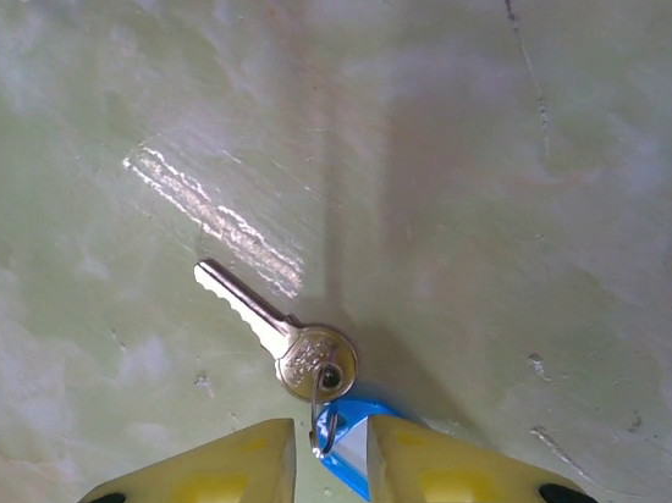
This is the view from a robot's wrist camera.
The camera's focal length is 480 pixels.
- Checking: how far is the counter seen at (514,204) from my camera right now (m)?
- Approximately 0.085 meters
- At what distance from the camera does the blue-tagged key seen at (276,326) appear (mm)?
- Approximately 104 millimeters
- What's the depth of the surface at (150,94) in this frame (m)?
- Approximately 0.095 meters
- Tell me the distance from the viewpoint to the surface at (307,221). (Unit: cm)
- Approximately 9.5 centimeters
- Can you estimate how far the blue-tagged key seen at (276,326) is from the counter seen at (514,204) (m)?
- Approximately 0.054 meters
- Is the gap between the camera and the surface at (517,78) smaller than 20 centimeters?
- Yep
